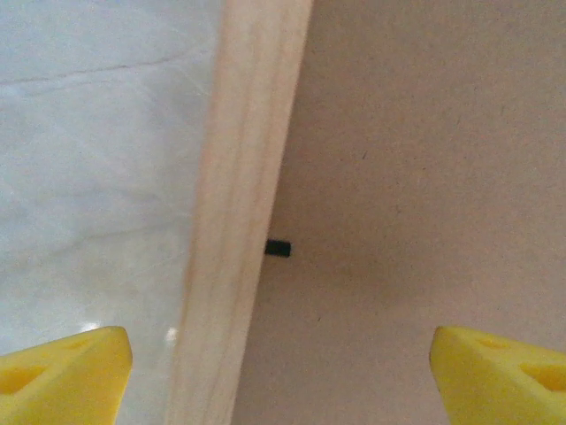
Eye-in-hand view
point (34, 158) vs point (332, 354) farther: point (332, 354)
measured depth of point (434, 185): 11.6 cm
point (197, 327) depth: 11.3 cm
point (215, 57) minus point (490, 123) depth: -2.1 cm
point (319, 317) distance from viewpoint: 12.2 cm
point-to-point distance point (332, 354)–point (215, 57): 10.7 cm
